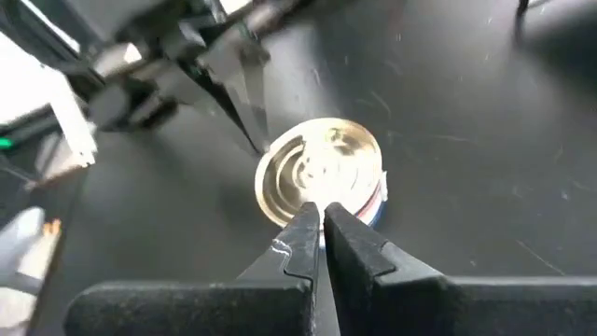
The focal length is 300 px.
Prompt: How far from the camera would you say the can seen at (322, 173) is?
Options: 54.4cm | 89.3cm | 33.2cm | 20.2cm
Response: 20.2cm

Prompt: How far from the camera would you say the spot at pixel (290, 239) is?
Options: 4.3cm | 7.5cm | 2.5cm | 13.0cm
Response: 7.5cm

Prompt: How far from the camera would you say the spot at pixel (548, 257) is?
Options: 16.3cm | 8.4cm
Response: 16.3cm

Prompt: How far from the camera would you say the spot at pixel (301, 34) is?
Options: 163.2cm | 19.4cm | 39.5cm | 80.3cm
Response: 39.5cm

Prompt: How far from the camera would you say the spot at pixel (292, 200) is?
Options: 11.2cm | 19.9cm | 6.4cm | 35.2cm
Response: 19.9cm

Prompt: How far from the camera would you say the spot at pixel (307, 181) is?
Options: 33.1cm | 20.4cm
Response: 20.4cm

